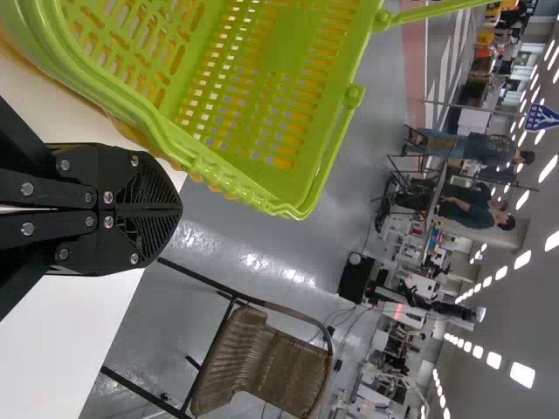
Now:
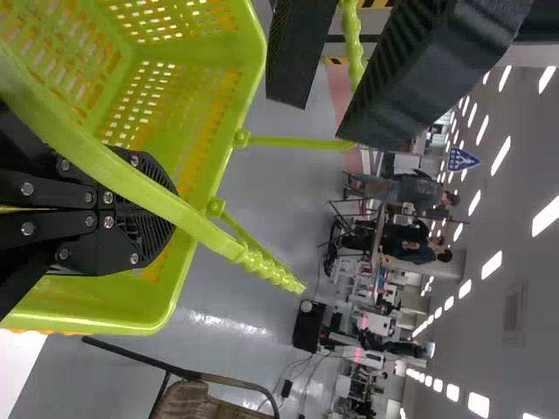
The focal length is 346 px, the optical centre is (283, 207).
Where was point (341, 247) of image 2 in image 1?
[393, 204]
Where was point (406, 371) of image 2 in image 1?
[444, 335]
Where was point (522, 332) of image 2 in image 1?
out of view
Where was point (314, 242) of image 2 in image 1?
[369, 197]
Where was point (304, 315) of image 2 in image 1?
[352, 267]
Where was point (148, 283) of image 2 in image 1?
[286, 168]
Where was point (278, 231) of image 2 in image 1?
[334, 181]
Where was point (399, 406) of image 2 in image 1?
[432, 367]
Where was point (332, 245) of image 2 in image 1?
[385, 201]
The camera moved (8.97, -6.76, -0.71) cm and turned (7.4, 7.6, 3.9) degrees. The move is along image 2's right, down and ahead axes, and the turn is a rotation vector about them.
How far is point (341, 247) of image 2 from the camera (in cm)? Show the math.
Same point in image 1: (393, 204)
Lens distortion: small
Corrected for the turn = (393, 204) rotated by (-7.4, -7.6, -3.9) degrees = (346, 243)
Shift in x = 346 - 341 = 5 px, too small to triangulate
Depth by eye ≈ 569.6 cm
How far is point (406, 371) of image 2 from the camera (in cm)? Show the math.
Same point in image 1: (444, 335)
Lens distortion: small
Corrected for the turn = (444, 335) rotated by (-7.4, -7.6, -3.9) degrees = (408, 370)
Shift in x = 408 - 406 = 2 px, too small to triangulate
Depth by eye ≈ 753.5 cm
